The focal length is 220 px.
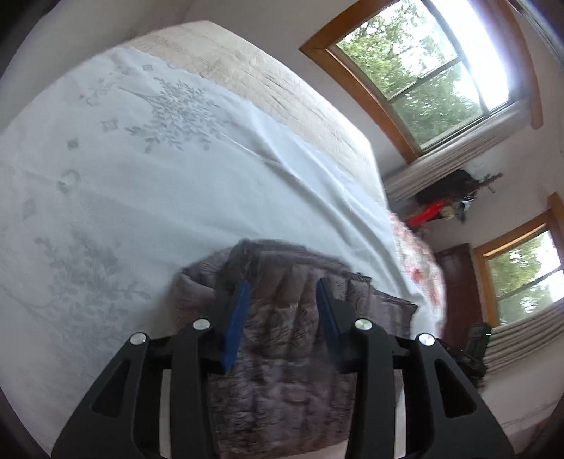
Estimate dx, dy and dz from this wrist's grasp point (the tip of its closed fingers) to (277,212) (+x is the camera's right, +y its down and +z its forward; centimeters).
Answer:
(-0.6, -6.8, 21.9)

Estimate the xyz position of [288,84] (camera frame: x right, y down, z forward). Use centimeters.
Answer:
(2.2, -50.6, 61.6)

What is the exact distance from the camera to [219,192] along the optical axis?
29.2cm

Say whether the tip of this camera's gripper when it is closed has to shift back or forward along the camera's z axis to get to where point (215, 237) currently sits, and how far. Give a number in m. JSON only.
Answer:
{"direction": "forward", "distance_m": 0.132}

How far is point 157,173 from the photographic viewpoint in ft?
0.785

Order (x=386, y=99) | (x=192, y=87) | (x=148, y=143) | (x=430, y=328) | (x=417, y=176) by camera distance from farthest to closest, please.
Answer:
(x=417, y=176) → (x=386, y=99) → (x=430, y=328) → (x=192, y=87) → (x=148, y=143)

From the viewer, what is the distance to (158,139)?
0.254m

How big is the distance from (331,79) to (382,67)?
459 millimetres

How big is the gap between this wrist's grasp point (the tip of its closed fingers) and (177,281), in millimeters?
130

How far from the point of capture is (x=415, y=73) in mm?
1122

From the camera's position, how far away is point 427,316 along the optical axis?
0.605 m

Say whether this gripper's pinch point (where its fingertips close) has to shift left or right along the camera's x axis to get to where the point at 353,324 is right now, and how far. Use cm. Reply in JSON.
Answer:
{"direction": "right", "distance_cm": 2.7}

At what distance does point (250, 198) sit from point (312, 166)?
0.215m

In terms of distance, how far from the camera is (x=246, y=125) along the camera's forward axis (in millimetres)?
380

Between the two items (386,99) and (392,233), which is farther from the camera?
(386,99)

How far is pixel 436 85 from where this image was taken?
3.732 ft

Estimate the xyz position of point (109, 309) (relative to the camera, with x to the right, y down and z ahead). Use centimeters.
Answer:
(-16.7, 7.4, 15.1)

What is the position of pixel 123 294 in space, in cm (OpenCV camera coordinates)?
(-15.6, 6.0, 16.7)

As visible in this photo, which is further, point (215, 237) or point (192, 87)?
point (192, 87)

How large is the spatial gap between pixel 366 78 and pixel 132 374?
6.117ft

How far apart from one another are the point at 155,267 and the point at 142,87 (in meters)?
0.318

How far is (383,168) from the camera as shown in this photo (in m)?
1.833

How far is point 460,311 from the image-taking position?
5.366 feet

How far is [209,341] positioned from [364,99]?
1801 mm

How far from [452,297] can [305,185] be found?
2.450 meters

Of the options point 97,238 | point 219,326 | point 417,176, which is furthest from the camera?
point 417,176

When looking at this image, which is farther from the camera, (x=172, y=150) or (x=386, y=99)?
(x=386, y=99)
